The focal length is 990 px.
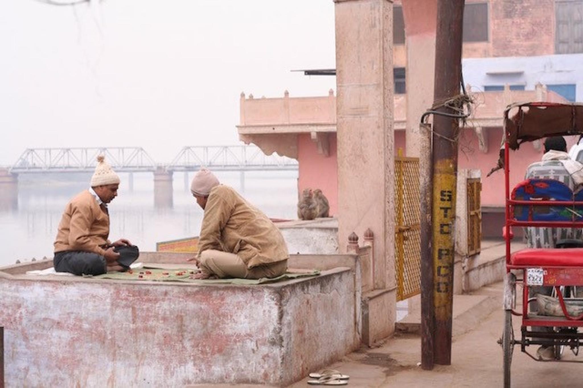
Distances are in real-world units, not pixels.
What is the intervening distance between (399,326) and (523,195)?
12.3 feet

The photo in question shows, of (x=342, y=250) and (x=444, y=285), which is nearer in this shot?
(x=444, y=285)

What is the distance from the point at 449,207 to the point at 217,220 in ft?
6.66

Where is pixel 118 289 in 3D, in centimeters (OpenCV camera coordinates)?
(-140, 78, 804)

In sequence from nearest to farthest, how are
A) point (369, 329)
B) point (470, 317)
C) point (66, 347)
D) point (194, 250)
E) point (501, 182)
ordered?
point (66, 347), point (369, 329), point (470, 317), point (194, 250), point (501, 182)

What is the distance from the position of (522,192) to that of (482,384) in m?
1.59

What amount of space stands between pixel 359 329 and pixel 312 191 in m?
10.9

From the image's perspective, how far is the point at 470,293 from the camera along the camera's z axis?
1483 cm

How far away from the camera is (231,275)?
8.16 meters

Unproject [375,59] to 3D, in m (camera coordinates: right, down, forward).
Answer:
(0.86, -1.38, 10.19)

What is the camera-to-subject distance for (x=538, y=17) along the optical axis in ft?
134

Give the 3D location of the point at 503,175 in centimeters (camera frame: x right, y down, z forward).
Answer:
(608, -54, 2855)

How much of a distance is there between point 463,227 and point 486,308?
236cm

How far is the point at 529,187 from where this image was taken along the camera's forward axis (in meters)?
7.50

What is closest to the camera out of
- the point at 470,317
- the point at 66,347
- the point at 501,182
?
the point at 66,347

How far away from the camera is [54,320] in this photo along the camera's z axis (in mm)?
8320

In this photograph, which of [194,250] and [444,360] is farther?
[194,250]

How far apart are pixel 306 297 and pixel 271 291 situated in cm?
60

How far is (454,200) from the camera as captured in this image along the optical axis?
8.63 metres

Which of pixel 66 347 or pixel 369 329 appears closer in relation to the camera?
pixel 66 347

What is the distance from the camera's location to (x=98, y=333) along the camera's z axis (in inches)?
321

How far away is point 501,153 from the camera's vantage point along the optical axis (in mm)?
8344

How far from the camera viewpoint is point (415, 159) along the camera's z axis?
1188cm
